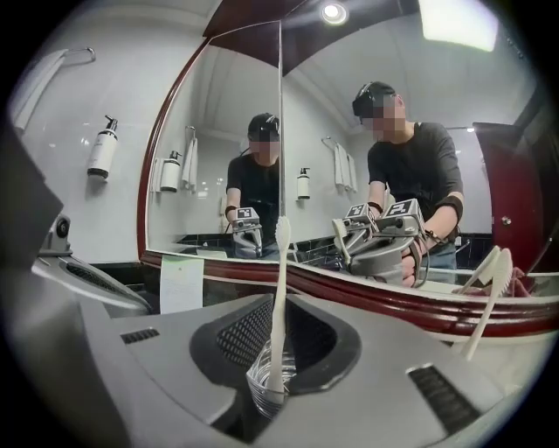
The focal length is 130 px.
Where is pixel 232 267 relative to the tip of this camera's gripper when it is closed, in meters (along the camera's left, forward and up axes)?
(0.077, 0.112, -0.019)

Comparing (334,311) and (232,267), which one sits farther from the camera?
(232,267)

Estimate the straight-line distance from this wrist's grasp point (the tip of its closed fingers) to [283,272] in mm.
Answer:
20

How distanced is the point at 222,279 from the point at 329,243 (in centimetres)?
89.5

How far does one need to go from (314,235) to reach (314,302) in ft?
2.46

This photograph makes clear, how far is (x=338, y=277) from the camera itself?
141 millimetres

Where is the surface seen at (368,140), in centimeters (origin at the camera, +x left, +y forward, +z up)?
(-102.6, 120.8, 101.0)

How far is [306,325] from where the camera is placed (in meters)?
0.07

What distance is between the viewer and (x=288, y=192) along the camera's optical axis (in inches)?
25.35

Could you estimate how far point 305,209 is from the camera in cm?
73.9

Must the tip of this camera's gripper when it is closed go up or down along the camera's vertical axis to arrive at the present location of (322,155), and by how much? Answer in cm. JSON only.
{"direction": "up", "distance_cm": 58.5}

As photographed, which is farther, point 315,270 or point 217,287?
point 217,287

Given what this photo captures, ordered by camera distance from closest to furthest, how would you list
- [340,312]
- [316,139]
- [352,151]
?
[340,312], [316,139], [352,151]

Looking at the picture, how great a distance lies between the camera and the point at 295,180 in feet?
2.23

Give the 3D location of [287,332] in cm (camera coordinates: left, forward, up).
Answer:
(-0.6, 9.2, -8.9)

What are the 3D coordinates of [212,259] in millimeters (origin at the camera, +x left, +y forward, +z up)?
(126, 225, -61)

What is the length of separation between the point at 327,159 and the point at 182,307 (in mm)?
1145

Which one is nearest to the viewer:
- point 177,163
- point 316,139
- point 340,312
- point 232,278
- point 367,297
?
point 340,312

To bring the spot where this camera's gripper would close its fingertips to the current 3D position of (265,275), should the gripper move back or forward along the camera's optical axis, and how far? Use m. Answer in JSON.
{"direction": "forward", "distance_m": 0.104}

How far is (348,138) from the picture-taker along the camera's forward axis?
4.312 feet

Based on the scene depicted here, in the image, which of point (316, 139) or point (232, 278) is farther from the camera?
point (316, 139)

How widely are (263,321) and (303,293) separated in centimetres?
9.8

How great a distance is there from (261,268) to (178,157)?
0.54m

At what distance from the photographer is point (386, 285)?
0.341ft

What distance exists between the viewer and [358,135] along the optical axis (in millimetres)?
1277

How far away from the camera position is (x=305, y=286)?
0.17 metres

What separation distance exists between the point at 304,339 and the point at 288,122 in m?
0.90
